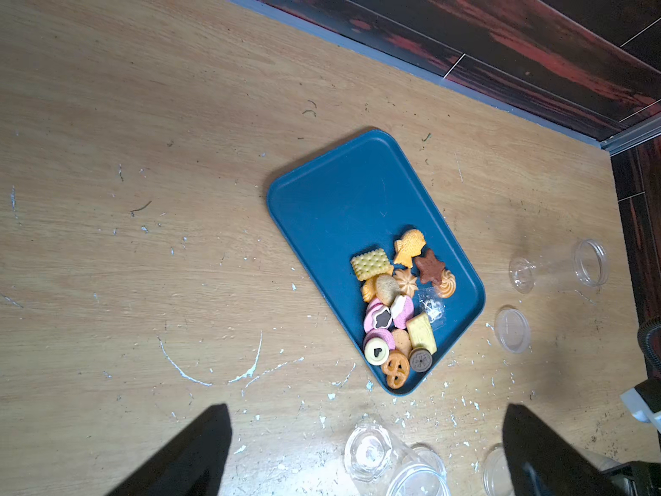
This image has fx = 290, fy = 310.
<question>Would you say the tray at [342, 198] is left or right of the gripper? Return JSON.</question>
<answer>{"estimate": "left"}</answer>
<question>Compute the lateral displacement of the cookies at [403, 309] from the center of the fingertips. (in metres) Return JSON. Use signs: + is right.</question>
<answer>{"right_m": 0.057}</answer>
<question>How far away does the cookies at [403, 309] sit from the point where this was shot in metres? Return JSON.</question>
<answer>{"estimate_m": 0.384}</answer>
